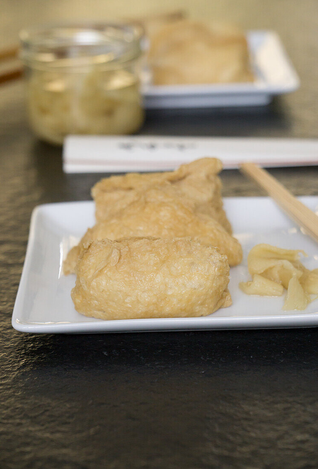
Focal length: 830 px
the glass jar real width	7.7 centimetres
